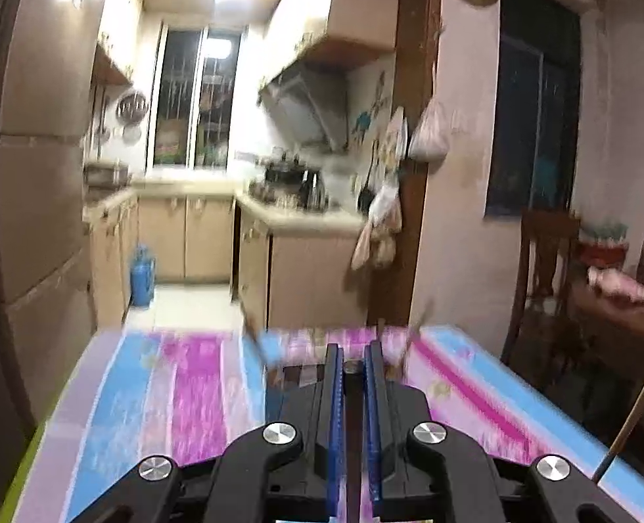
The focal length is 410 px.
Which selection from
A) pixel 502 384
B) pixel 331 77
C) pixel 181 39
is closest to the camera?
pixel 502 384

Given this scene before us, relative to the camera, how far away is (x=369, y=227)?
175.9 cm

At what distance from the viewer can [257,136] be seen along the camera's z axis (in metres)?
3.473

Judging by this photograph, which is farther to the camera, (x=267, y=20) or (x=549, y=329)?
(x=267, y=20)

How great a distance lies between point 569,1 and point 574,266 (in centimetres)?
162.1

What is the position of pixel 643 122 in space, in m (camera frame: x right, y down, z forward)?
(1.847, -0.797, 1.690)

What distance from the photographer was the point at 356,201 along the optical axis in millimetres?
2246

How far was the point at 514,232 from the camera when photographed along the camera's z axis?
1890 millimetres

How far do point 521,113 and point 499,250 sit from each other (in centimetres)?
73.4

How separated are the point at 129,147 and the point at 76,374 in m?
3.047

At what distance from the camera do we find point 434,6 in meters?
1.438

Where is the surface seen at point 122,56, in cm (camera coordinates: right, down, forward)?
(-141.4, -139.6, 230.9)

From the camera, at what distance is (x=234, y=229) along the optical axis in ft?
10.034

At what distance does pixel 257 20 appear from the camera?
314.1 cm

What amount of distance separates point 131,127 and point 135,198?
777mm

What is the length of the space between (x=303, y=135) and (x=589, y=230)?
76.99 inches

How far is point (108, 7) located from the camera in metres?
1.715

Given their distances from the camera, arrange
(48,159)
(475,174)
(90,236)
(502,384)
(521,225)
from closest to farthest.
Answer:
(502,384)
(48,159)
(90,236)
(475,174)
(521,225)

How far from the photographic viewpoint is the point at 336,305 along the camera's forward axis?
197.6 cm

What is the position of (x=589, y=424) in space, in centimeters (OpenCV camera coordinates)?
(117.9, 74.8, 141.5)

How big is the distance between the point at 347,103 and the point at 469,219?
1121 mm

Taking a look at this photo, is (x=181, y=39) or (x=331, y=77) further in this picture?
(x=181, y=39)

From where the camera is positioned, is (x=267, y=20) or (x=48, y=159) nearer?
(x=48, y=159)
